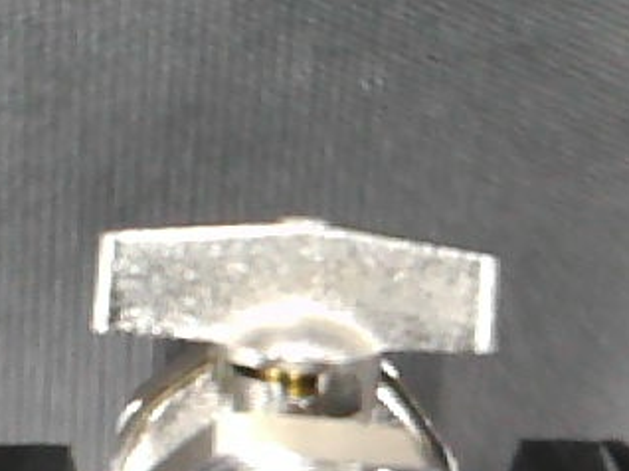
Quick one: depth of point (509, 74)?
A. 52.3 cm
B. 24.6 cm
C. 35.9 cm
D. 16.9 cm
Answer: D
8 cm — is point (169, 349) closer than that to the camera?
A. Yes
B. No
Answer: B
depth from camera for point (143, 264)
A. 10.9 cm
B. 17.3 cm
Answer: A
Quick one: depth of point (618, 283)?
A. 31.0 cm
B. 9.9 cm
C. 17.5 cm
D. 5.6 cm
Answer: C
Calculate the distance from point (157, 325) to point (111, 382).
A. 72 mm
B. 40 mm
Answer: A
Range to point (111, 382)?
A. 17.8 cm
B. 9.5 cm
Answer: A
